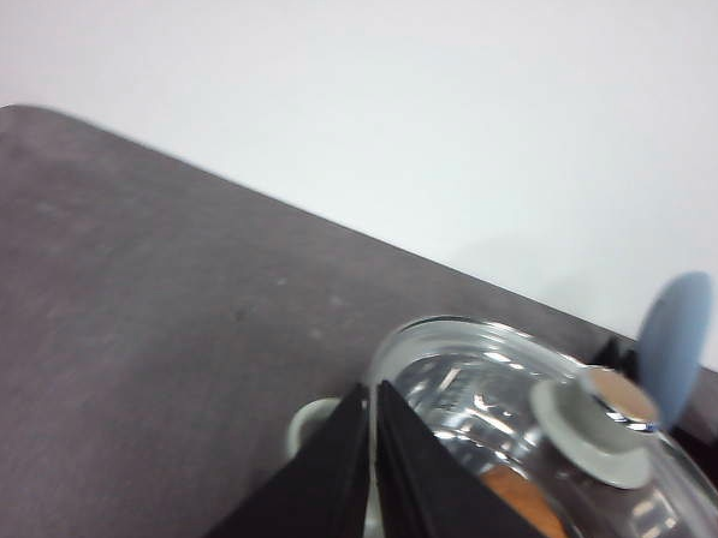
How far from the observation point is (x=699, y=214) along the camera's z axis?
0.78m

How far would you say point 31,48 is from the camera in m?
0.69

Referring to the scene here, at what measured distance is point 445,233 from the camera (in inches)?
31.96

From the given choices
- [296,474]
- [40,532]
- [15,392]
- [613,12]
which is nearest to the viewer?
[296,474]

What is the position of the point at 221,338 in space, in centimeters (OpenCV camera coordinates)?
(-12.4, 6.3, 50.2)

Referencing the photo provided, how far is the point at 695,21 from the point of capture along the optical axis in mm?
649

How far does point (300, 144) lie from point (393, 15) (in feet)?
0.67

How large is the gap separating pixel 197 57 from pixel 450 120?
0.33m

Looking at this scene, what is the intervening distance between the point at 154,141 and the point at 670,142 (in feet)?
2.29

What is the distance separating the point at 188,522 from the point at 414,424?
0.30 meters

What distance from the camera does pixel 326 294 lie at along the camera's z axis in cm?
63.5

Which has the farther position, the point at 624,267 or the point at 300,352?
the point at 624,267

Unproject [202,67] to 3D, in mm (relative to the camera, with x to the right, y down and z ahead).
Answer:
(-197, -255, 701)

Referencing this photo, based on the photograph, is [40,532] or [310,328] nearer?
[40,532]

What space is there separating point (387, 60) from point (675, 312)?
44.1 centimetres

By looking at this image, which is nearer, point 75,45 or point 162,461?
point 162,461

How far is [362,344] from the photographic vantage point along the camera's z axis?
58.1 cm

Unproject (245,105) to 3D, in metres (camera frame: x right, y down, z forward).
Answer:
(-0.148, -0.215, 0.723)

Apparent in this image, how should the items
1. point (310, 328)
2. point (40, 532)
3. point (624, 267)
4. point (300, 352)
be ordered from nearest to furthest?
point (40, 532)
point (300, 352)
point (310, 328)
point (624, 267)

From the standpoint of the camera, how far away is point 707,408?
31.43 inches

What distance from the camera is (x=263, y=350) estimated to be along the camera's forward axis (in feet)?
1.67

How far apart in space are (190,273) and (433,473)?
0.51m

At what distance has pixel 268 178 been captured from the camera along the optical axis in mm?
773
